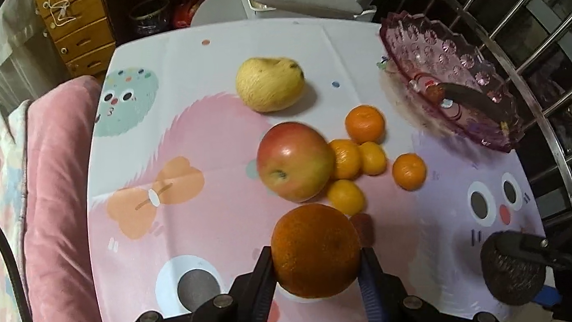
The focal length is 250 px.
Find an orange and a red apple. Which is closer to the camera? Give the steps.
Orange: pixel (316, 246), depth ≈ 10.2 cm
Red apple: pixel (295, 161), depth ≈ 20.3 cm
Compare the depths: 10.2 < 20.3
Answer: orange
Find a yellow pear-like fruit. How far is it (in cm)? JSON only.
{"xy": [268, 85], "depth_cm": 23.0}
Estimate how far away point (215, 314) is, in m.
0.07
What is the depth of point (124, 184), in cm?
21.3
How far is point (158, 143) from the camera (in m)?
0.24
